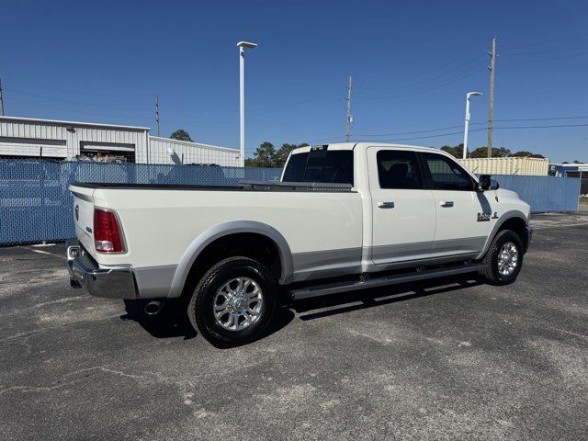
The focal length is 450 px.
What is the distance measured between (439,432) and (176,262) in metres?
2.36

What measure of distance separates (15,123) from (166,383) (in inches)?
924

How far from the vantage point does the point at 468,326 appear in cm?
480

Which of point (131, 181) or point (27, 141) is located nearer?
point (131, 181)

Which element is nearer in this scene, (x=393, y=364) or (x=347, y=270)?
(x=393, y=364)

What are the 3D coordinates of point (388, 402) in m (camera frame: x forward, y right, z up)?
(3.20, 0.67, -1.31)

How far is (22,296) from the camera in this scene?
19.0ft

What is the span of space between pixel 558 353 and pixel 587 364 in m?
0.26

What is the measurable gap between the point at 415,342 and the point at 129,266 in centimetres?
274

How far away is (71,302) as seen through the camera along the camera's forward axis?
5523mm

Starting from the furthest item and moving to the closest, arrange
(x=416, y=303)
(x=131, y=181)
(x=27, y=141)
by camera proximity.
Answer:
(x=27, y=141) → (x=131, y=181) → (x=416, y=303)

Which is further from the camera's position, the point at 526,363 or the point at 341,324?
the point at 341,324

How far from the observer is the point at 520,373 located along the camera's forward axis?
3.69 metres

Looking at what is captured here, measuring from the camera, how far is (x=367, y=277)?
5.06 m

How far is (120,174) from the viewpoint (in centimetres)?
1065

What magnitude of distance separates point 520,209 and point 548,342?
9.25ft

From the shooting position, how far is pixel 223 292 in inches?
162

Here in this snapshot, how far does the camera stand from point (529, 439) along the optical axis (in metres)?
2.78

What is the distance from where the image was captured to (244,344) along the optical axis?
4246 millimetres

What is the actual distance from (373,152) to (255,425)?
3367 millimetres

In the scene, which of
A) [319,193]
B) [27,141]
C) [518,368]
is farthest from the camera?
[27,141]

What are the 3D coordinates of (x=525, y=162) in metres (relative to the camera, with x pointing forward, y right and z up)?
(24.72, 12.84, 3.23)

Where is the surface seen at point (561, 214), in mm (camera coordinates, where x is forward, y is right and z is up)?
(21812, 13080, 292)
